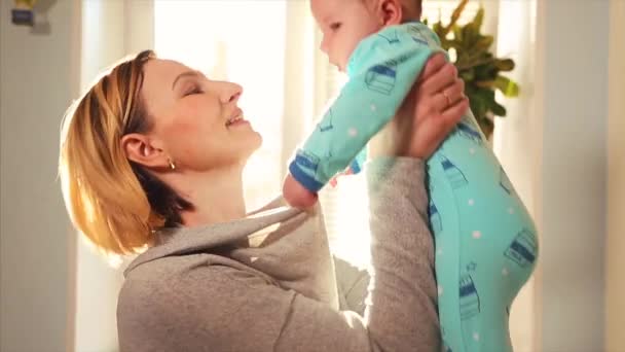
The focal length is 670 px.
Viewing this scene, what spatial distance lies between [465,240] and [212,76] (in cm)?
145

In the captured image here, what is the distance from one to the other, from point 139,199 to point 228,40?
1.25 metres

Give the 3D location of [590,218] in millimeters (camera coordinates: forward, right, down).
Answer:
(1784, 737, 113)

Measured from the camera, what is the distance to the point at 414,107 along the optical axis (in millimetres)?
952

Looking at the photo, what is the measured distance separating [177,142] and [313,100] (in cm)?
122

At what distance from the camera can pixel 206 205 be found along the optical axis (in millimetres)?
1099

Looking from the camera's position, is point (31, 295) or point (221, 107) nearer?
point (221, 107)

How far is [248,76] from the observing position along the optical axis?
221 cm

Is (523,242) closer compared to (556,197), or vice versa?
(523,242)

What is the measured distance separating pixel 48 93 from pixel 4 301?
0.57 meters

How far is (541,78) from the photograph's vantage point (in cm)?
179

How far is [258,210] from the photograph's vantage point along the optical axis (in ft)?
3.73

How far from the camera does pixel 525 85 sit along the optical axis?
1.91m

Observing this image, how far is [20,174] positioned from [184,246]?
1.05 meters

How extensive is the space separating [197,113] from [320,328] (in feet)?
1.27

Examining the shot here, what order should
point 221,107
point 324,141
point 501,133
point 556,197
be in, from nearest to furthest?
1. point 324,141
2. point 221,107
3. point 556,197
4. point 501,133

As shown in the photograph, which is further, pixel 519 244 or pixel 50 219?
pixel 50 219

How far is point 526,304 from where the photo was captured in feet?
6.15

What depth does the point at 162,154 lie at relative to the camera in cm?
106

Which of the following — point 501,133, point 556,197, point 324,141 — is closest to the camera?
point 324,141

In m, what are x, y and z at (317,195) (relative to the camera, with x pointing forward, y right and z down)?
(0.92, 0.01, 0.03)

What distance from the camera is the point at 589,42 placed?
178 cm

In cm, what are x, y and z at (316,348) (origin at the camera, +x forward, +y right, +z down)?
(87, 0, 22)
